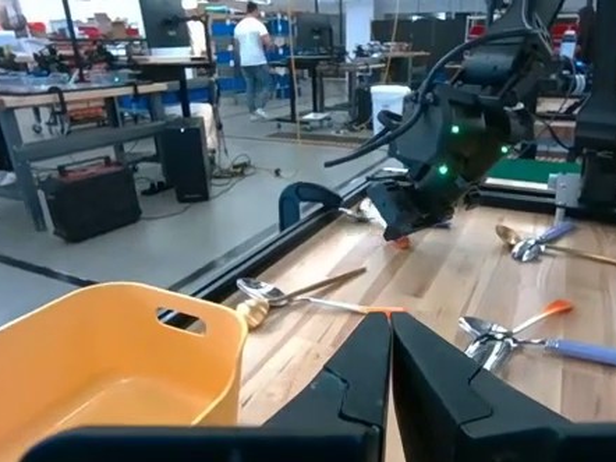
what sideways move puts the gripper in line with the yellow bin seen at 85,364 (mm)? 202 mm left, more or less.
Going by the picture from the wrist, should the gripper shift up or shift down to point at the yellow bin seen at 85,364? I'd say down.
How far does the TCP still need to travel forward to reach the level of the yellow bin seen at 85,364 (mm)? 180 mm more.
